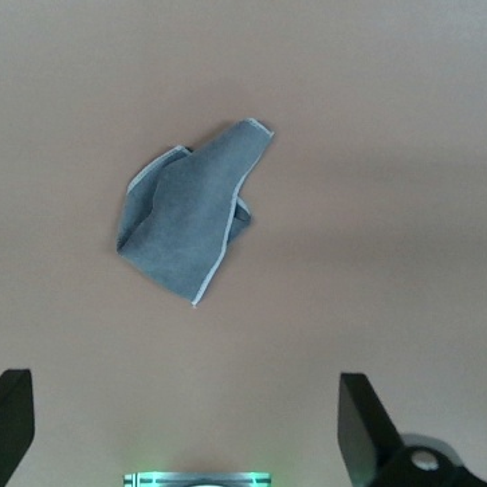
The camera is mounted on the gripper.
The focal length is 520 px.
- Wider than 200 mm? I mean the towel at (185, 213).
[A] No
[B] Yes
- A
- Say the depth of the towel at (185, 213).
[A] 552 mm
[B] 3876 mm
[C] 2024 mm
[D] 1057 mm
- A
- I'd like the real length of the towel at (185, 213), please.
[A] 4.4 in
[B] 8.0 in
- B
